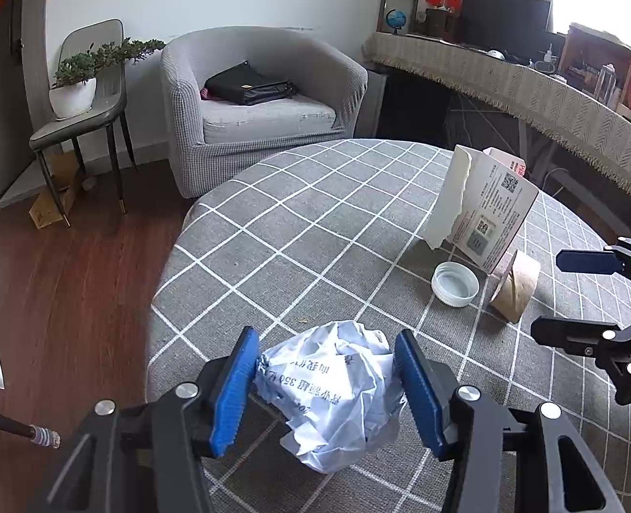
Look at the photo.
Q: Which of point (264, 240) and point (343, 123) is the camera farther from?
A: Point (343, 123).
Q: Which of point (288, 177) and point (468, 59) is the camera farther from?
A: Point (468, 59).
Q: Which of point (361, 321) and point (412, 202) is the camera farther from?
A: Point (412, 202).
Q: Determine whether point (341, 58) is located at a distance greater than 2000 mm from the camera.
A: No.
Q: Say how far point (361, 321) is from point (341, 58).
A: 1093 mm.
